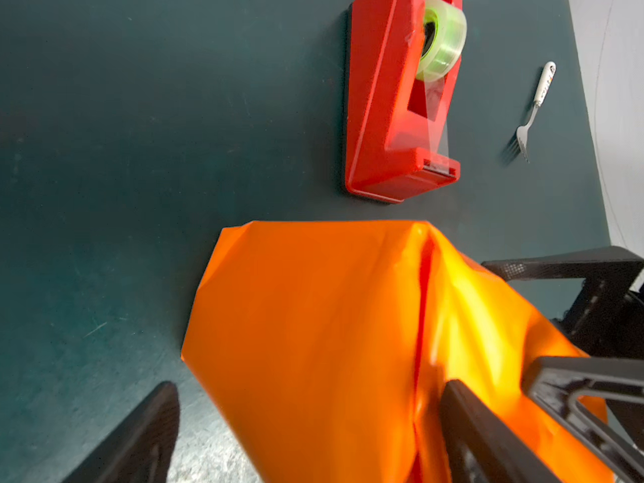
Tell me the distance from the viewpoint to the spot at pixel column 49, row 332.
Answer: The spot at pixel column 49, row 332 sits about 15.4 cm away.
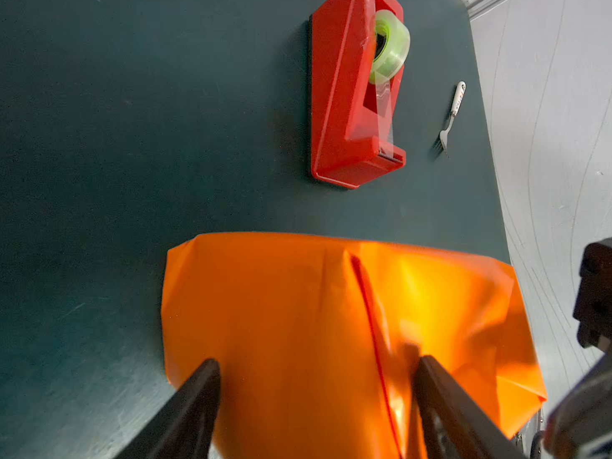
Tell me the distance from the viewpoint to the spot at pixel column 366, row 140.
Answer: The spot at pixel column 366, row 140 sits about 20.5 cm away.
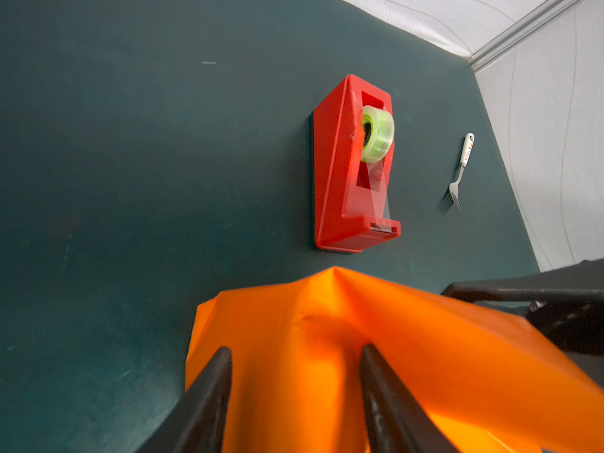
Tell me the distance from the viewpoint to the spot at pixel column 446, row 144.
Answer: The spot at pixel column 446, row 144 sits about 44.0 cm away.
